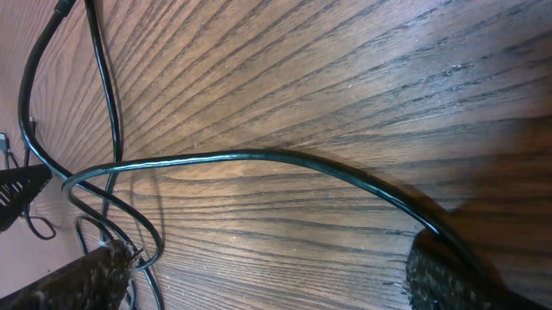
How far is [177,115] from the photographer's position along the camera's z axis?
15.7cm

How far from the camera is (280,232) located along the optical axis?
13.4cm

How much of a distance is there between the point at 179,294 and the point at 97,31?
0.20 metres

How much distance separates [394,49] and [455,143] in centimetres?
3.3

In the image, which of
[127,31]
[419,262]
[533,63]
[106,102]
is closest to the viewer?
[533,63]

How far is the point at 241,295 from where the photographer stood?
17.0 cm

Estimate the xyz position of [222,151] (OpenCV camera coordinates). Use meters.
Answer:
(-0.026, -0.001, 0.142)

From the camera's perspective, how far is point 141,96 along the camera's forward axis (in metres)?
0.17

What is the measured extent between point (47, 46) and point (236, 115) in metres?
0.23

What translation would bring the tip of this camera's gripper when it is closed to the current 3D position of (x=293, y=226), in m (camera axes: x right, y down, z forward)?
(0.009, -0.002, 0.032)

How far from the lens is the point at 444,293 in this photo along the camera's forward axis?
0.254 feet

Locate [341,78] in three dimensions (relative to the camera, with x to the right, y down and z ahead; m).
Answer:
(0.023, -0.025, 0.095)

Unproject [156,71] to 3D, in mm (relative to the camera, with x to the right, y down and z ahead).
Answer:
(-66, -47, 157)

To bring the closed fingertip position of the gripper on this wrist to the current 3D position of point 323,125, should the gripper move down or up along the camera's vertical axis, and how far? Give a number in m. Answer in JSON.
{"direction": "up", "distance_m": 0.045}

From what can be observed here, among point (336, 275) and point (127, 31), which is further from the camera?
point (127, 31)

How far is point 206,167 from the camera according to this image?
0.15 meters

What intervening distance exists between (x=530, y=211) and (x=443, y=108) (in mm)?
35

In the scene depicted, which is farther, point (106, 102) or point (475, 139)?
point (106, 102)

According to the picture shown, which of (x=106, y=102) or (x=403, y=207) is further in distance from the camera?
(x=106, y=102)

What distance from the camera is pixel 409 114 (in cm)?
8.5

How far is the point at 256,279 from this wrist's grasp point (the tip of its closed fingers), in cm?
7.1

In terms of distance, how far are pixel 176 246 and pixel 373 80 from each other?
179 mm

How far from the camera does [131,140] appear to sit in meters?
0.20

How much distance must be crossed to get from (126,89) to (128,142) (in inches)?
1.59

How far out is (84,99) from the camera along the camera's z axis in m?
0.23

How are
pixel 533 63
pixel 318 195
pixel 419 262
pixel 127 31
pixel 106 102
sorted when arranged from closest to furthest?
pixel 533 63
pixel 419 262
pixel 318 195
pixel 127 31
pixel 106 102

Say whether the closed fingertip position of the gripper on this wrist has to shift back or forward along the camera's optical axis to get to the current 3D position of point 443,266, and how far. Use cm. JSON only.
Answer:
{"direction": "back", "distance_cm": 1.7}
